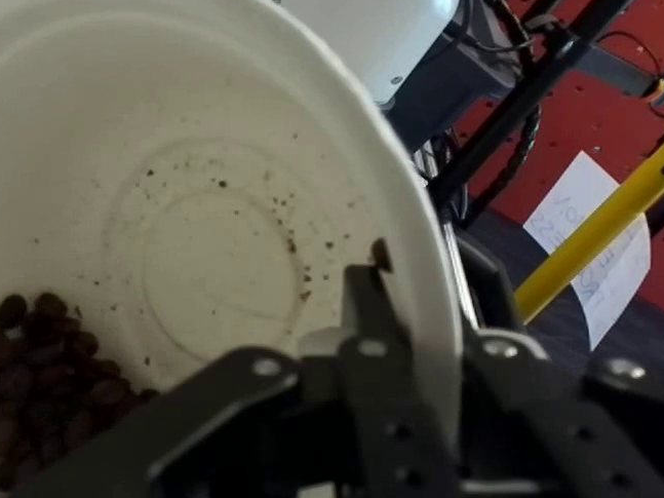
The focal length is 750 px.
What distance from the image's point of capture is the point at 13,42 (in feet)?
0.545

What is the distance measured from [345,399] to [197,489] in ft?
0.088

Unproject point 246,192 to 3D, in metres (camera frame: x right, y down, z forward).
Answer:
(-0.022, -0.014, 0.190)

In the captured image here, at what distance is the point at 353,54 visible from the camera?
18.30 inches

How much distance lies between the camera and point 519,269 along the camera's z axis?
323.8cm

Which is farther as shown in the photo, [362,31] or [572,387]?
[362,31]

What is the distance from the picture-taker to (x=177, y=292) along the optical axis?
20.5 centimetres

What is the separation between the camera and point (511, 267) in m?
3.209

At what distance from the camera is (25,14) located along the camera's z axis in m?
0.160

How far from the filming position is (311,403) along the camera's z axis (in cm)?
12.1

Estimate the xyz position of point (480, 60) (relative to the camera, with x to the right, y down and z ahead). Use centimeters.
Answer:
(13.0, -16.7, 67.8)

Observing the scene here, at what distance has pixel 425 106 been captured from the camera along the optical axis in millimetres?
699

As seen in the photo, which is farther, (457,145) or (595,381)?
(457,145)

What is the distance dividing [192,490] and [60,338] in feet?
0.403

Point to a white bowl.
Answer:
[146,83]

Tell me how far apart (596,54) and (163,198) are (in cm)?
64.4

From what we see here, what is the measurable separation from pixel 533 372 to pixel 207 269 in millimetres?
100

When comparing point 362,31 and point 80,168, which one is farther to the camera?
point 362,31
